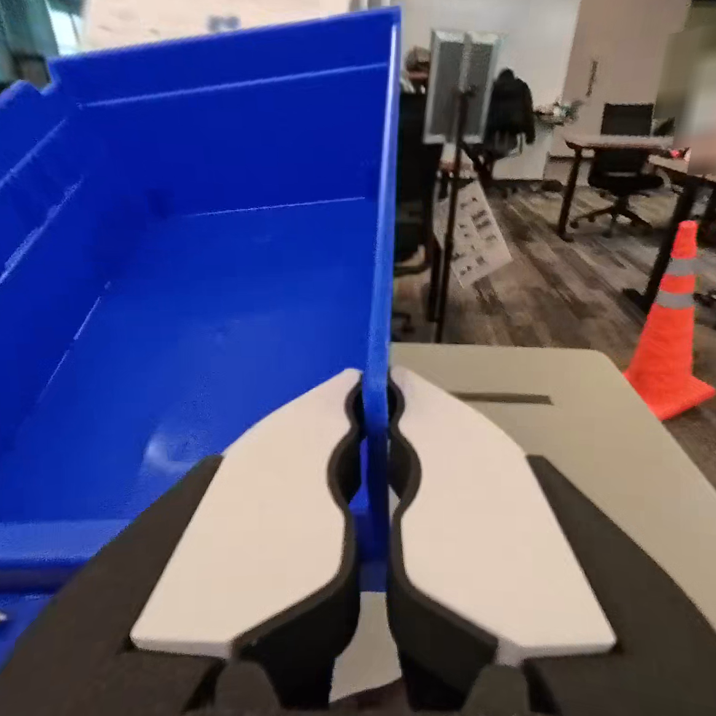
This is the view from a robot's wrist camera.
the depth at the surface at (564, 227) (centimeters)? 437.6 cm
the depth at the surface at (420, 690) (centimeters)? 31.2 cm
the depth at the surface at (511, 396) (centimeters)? 69.0 cm
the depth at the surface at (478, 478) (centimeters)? 8.7 cm
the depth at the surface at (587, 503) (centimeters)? 8.1 cm
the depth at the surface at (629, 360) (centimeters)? 232.8 cm
